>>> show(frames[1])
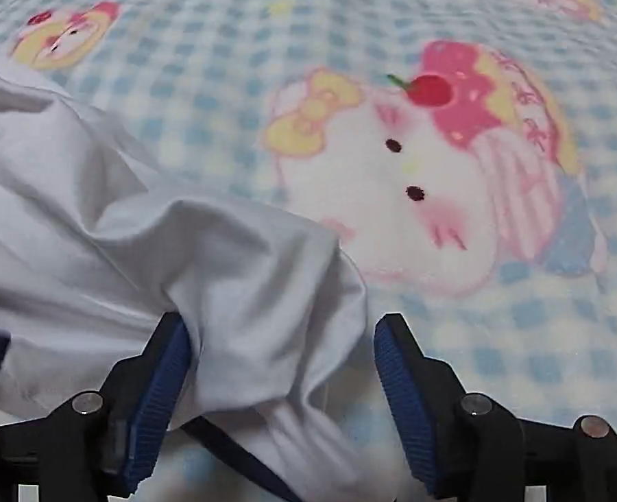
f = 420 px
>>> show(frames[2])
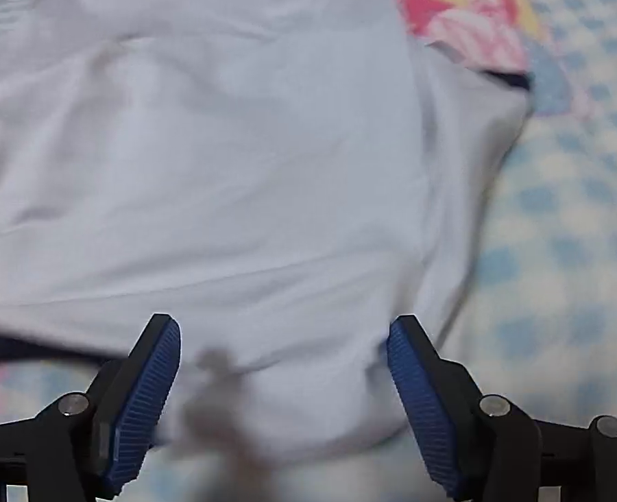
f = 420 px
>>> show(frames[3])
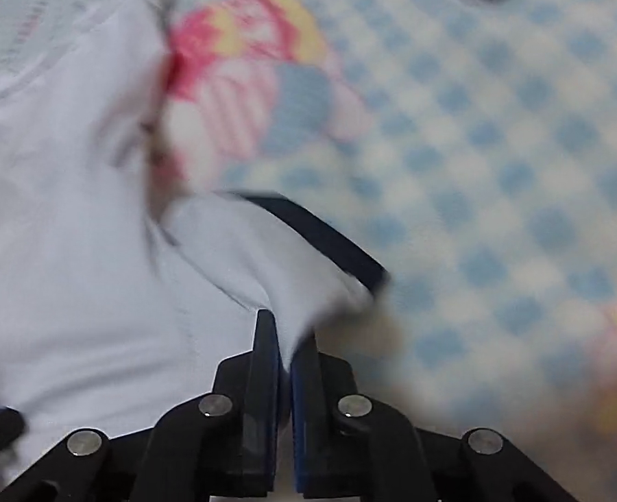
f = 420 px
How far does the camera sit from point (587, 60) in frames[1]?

285 mm

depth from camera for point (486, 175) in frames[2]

168 mm

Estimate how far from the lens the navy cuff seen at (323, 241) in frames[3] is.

154 mm

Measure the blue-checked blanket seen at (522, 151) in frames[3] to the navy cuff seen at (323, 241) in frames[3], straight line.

90 mm

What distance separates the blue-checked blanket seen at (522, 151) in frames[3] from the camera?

154 mm

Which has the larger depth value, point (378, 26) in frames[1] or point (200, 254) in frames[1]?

point (378, 26) in frames[1]

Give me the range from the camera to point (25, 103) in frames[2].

204 mm

